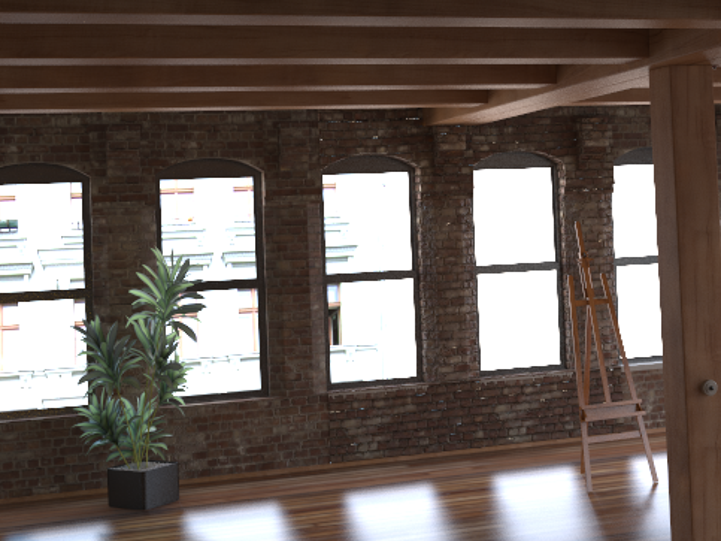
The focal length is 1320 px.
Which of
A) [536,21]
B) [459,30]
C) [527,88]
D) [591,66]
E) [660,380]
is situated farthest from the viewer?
[660,380]

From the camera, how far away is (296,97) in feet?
33.4

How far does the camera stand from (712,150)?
7809 mm

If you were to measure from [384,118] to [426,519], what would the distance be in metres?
3.97

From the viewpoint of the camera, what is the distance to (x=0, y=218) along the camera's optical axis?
38.5 ft

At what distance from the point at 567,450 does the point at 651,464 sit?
170 centimetres

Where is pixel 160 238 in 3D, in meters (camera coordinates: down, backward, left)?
(-0.30, -12.03, 1.76)

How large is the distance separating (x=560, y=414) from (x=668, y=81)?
18.5ft

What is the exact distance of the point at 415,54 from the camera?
289 inches

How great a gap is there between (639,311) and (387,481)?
336 centimetres

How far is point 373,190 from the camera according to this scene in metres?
12.5

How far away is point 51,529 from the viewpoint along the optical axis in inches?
413

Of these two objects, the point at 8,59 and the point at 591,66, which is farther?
the point at 591,66

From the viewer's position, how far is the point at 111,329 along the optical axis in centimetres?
1093

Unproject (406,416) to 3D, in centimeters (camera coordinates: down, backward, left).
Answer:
(134, -1244, -44)

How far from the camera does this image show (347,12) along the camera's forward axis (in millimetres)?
5750

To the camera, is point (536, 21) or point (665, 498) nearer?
point (536, 21)

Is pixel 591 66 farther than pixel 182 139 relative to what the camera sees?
No

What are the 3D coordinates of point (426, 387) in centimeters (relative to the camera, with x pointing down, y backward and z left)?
(109, -1247, -62)

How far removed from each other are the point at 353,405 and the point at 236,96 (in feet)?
11.5

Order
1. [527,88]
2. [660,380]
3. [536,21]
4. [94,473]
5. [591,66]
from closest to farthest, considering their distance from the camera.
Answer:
[536,21], [591,66], [527,88], [94,473], [660,380]

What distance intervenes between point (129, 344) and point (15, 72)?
3.29 m

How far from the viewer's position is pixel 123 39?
22.9ft
